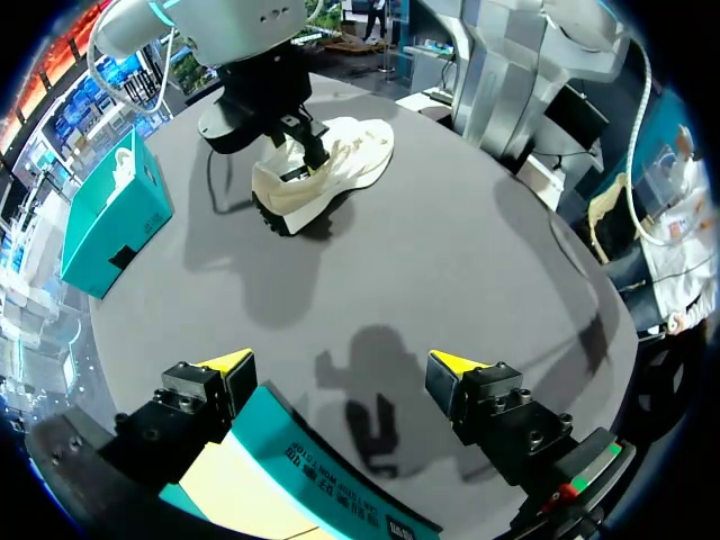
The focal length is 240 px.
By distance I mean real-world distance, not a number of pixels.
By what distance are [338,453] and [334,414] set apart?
0.193 feet

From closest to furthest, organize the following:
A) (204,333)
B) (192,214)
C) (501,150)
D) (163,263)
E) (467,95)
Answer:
(204,333), (163,263), (192,214), (467,95), (501,150)

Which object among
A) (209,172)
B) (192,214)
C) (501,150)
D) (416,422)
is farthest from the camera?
(501,150)

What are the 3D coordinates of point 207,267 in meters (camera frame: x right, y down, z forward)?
(-0.243, -0.004, 0.346)

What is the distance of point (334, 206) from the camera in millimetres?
381

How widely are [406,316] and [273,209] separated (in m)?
0.238

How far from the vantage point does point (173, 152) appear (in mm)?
497

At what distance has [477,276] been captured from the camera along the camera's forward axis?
1.073 ft

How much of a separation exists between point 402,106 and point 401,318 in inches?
20.99

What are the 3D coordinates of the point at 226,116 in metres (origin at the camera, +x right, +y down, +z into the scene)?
(-0.117, -0.142, 0.164)

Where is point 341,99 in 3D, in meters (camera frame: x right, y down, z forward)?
(-0.030, -0.460, 0.526)

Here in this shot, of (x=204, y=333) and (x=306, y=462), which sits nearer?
(x=306, y=462)

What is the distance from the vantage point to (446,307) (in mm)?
311

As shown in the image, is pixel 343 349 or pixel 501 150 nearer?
pixel 343 349

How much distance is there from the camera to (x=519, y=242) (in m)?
0.346

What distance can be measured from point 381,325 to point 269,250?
203mm

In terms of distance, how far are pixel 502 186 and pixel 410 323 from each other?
0.346 meters

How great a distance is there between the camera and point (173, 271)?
345 mm

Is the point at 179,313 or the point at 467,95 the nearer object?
the point at 179,313

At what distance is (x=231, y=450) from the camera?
0.129 m

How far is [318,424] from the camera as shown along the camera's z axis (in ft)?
0.842

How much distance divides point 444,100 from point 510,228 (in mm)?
908

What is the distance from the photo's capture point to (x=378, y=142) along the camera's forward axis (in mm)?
366
